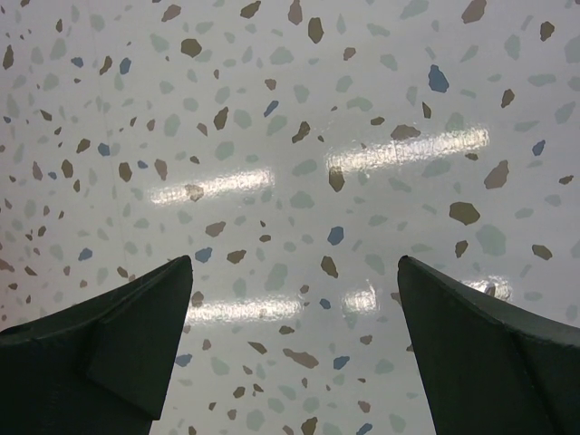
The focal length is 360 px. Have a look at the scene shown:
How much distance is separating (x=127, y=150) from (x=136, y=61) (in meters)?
0.08

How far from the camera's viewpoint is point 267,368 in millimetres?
309

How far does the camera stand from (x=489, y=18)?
24.8 cm

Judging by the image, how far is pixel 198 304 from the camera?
0.32 metres

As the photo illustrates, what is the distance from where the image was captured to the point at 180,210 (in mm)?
323

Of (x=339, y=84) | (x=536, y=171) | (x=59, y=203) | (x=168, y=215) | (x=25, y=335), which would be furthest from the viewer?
(x=59, y=203)

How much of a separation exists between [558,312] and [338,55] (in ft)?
0.81

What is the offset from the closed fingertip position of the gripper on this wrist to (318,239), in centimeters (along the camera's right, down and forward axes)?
(1.9, -0.4, 14.1)

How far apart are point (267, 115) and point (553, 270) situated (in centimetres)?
24.3

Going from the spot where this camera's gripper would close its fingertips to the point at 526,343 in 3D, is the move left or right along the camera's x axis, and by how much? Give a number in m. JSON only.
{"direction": "right", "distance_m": 0.044}

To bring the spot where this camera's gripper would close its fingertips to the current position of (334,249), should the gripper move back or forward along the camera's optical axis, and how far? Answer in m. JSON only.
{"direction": "forward", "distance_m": 0.138}

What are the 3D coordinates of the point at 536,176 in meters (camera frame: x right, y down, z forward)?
(0.167, -0.033, 0.245)

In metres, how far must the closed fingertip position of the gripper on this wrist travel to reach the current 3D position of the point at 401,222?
0.15

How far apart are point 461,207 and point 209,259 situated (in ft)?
0.69

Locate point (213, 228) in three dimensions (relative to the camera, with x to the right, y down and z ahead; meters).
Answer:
(-0.074, 0.005, 0.315)

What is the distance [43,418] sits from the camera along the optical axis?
6.6 cm

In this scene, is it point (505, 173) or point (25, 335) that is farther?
point (505, 173)

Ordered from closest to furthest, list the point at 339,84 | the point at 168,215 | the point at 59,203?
the point at 339,84, the point at 168,215, the point at 59,203

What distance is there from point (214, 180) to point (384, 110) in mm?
154

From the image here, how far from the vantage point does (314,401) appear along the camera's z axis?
0.979 ft

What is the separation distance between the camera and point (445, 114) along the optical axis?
25.9 centimetres

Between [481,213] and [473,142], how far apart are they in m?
0.05

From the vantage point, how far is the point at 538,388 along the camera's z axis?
63 millimetres

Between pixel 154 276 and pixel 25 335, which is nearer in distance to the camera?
pixel 25 335

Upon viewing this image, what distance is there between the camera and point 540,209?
0.25 meters

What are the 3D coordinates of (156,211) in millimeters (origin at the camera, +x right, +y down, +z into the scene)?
(-131, -11, 331)

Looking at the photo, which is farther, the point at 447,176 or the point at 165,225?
the point at 165,225
